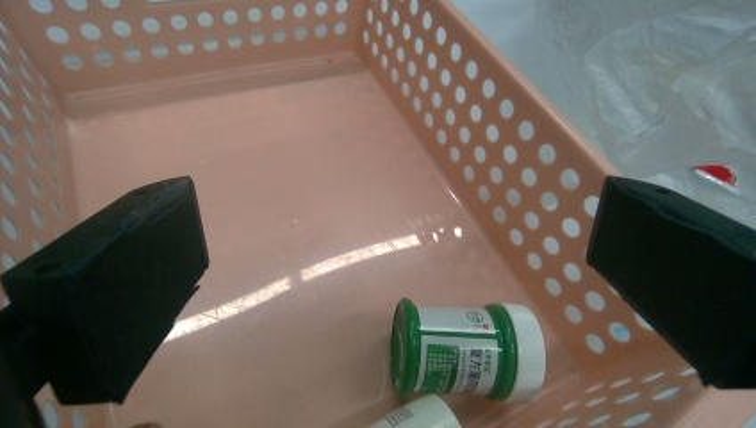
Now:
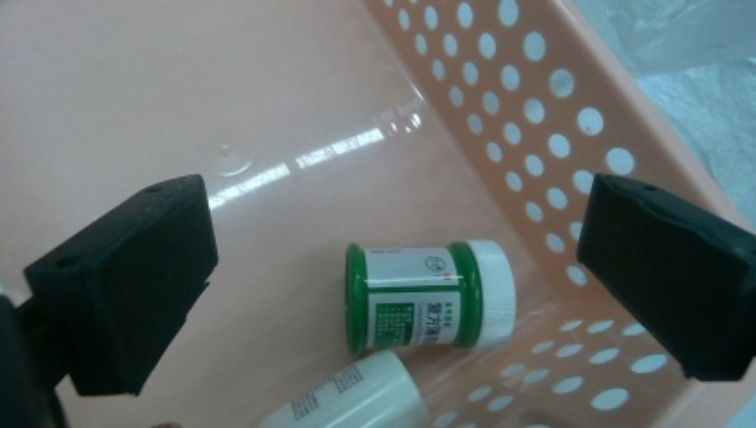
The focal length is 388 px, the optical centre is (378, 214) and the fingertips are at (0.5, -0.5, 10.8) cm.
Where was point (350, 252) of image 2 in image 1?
[402, 305]
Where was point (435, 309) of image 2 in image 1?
[477, 353]
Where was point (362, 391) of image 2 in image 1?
[413, 425]
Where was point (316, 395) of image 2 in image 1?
out of view
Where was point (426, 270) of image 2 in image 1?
[468, 321]
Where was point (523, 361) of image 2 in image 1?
[555, 417]
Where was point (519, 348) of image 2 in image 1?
[551, 410]
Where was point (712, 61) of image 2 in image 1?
[675, 168]
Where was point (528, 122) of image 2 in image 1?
[544, 209]
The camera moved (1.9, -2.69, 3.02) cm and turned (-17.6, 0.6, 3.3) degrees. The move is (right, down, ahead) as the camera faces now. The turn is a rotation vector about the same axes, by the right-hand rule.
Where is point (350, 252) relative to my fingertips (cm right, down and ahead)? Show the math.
In image 1: (402, 305)
Lens distortion: small
With the camera's turn undone = (402, 305) rotated by (17.6, -0.6, -3.3) degrees = (399, 183)
Parallax in y = 183 - 252 = -69 px
Pixels from centre = 183 - 214 = -31 px
Depth = (focal length · move down - pixels from centre · move ahead) / parallax = (388 · (-2.69) - (-31) · 3.02) / (-69) = (-1043.72 - (-93.62)) / (-69) = -950.1 / (-69) = 13.8 cm
Right of the camera = (x - centre x) · depth / focal length = (350 - 378) · 13.8 / 388 = -1.0 cm
Down from the camera = (y - centre y) · depth / focal length = (252 - 214) · 13.8 / 388 = 1.4 cm
From the fingertips = (right, down, depth) - fingertips = (-1.0, 1.4, 13.8) - (0.5, -0.5, 10.8) = (-1.5, 1.9, 3.0) cm
If I closed now, would that point be between the fingertips? no
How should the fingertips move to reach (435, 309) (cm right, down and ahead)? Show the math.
In image 1: (477, 353)
Lens distortion: small
With the camera's turn undone = (477, 353) rotated by (17.6, -0.6, -3.3) degrees = (471, 223)
Parallax in y = 223 - 309 = -86 px
Pixels from centre = 223 - 214 = 9 px
Depth = (focal length · move down - pixels from centre · move ahead) / parallax = (388 · (-2.69) - 9 · 3.02) / (-86) = (-1043.72 - 27.18) / (-86) = -1070.9 / (-86) = 12.5 cm
Right of the camera = (x - centre x) · depth / focal length = (435 - 378) · 12.5 / 388 = 1.8 cm
Down from the camera = (y - centre y) · depth / focal length = (309 - 214) · 12.5 / 388 = 3.1 cm
From the fingertips = (right, down, depth) - fingertips = (1.8, 3.1, 12.5) - (0.5, -0.5, 10.8) = (1.3, 3.6, 1.7) cm
If I closed now, would that point be between the fingertips? no
